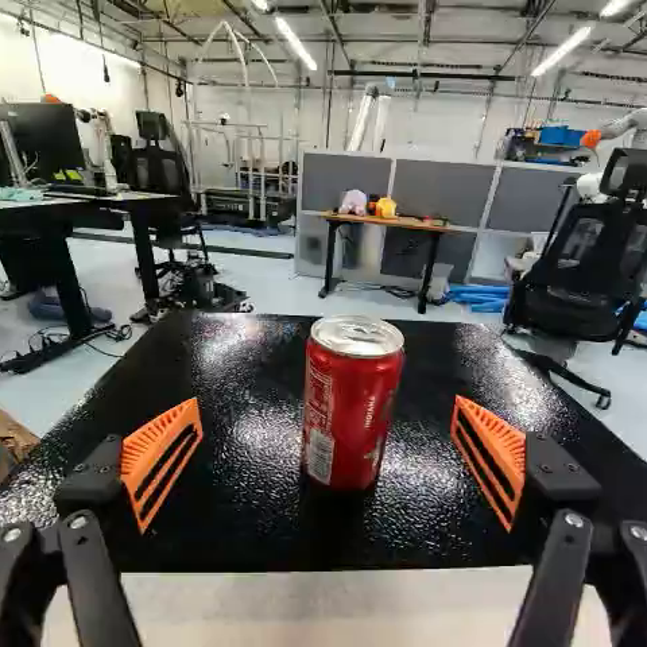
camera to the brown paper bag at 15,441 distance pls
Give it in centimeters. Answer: ~86 centimeters
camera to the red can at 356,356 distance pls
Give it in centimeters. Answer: ~18 centimeters
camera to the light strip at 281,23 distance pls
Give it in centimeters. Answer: ~518 centimeters
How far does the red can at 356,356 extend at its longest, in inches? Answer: ~5 inches
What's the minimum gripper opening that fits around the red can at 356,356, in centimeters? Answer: ~5 centimeters
